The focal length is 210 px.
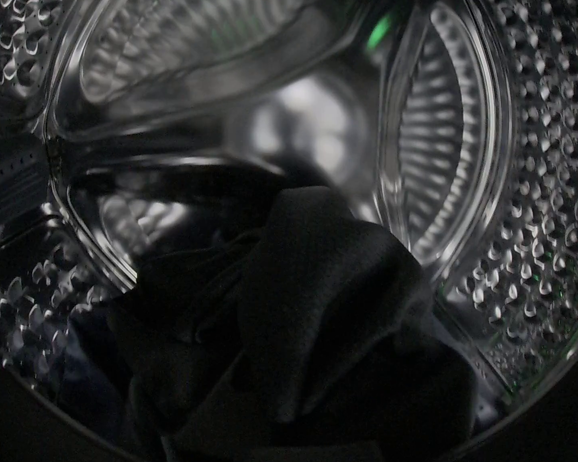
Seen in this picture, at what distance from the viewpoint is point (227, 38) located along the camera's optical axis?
4.08 inches

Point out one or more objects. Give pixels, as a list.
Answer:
- drum (560, 136)

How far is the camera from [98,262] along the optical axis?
168 millimetres

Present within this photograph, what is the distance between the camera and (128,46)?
0.343 ft

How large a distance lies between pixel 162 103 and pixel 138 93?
0.092 feet

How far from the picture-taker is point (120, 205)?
0.537 feet

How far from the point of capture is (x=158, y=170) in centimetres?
14.6

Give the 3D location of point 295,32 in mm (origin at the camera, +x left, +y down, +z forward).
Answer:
(-5, -137, 105)

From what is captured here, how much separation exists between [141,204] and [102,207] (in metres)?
0.051

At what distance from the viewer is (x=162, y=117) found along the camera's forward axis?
0.419 ft

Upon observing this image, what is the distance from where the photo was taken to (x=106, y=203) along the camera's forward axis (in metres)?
0.161

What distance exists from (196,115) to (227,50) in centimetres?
5.2

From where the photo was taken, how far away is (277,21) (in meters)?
0.101

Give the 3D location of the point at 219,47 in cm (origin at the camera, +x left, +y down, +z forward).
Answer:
(4.9, -12.6, 10.6)

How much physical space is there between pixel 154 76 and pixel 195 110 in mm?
50

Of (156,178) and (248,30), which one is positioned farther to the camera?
(156,178)

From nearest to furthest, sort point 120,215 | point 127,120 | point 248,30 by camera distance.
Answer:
point 248,30, point 127,120, point 120,215

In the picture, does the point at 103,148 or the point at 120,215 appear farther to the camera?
the point at 120,215
